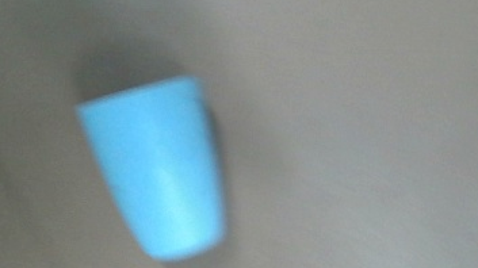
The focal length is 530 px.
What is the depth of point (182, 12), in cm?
36.4
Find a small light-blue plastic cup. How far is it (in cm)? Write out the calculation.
Position in the image: (148, 131)
Endpoints: (136, 88), (180, 259)
Size in the image = √((180 - 136)² + (259 - 88)²) = 177 px
True size ≈ 10.9 cm
Distance from the camera = focal length × true size / size in the image = 530 × 10.9 / 177 = 32.6 cm
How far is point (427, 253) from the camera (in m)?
0.381
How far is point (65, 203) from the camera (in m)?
0.371
